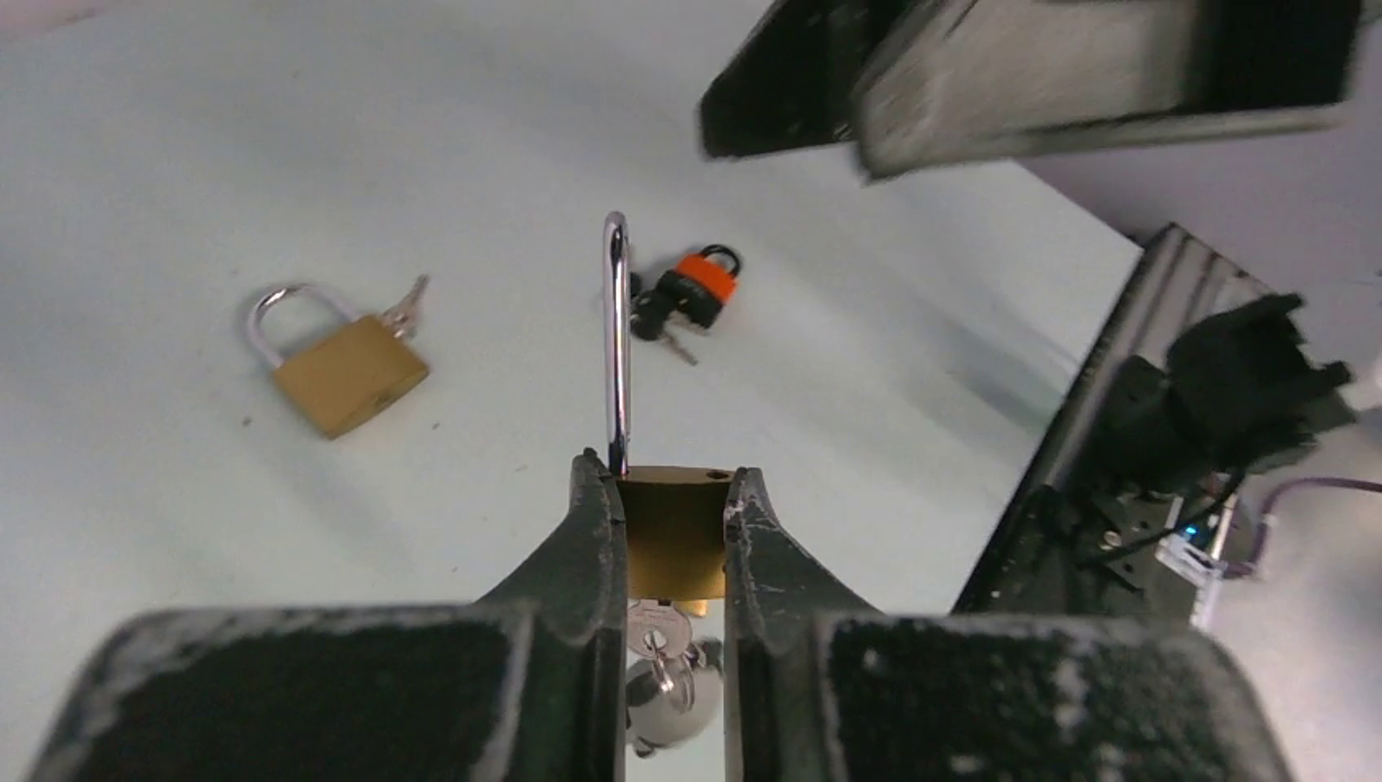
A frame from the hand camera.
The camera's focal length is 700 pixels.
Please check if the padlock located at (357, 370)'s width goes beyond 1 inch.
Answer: Yes
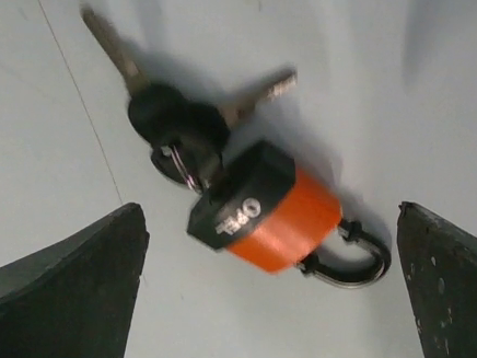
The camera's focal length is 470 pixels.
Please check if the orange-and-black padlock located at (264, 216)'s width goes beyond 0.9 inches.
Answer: Yes
